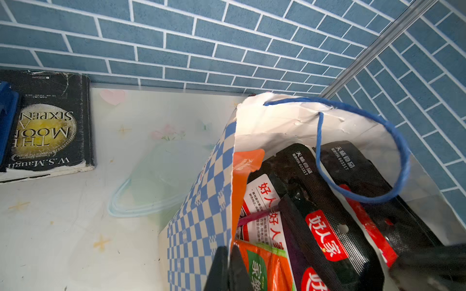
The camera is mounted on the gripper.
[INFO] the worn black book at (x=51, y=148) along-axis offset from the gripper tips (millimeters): 201
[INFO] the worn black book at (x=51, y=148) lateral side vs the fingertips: left
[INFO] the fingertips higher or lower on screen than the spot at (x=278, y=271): higher
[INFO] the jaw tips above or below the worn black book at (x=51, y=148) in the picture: below
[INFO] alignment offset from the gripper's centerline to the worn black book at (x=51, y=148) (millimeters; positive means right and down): -312, 29
